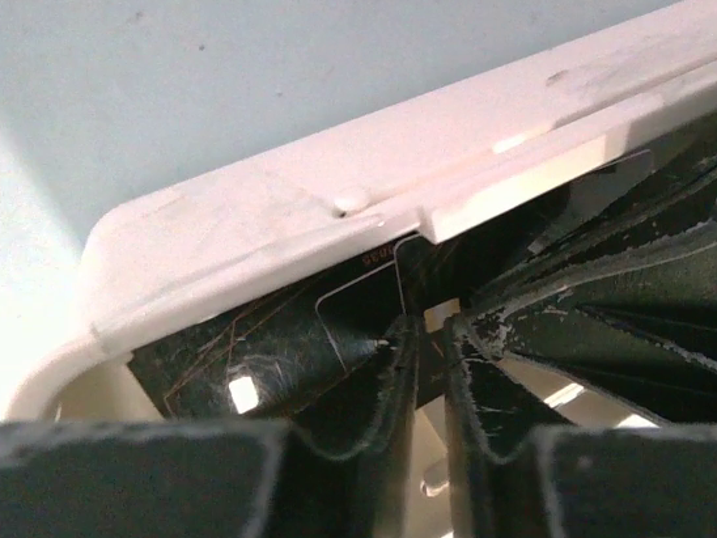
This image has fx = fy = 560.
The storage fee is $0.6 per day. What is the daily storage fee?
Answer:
The storage fee is $0.6 per day.
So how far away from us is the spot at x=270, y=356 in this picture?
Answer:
13.9 cm
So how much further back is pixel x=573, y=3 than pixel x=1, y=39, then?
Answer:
3.9 cm
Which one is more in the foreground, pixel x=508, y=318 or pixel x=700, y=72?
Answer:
Pixel x=700, y=72
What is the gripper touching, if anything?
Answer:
Its fingertips are at the dark items in the white container, but it's not clear whether it's touching or holding any.
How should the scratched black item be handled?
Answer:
Grip it gently by its edge and avoid scraping its surface further.
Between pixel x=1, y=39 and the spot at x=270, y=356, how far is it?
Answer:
8.2 cm
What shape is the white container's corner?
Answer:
The corner is rounded.
